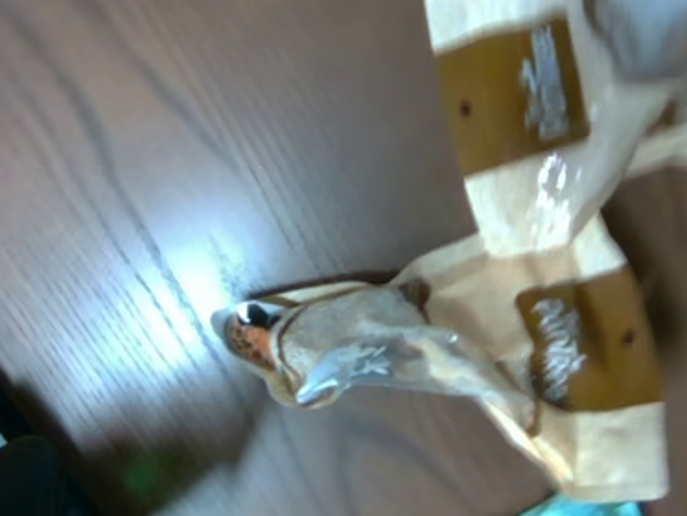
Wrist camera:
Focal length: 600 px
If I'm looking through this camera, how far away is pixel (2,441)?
approximately 0.361 meters

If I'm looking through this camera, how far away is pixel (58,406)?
approximately 0.375 meters

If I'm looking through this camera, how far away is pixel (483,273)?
approximately 0.321 meters

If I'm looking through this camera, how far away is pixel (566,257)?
approximately 0.312 meters

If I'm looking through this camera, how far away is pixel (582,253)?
approximately 0.308 meters

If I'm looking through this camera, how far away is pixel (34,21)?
approximately 0.336 meters

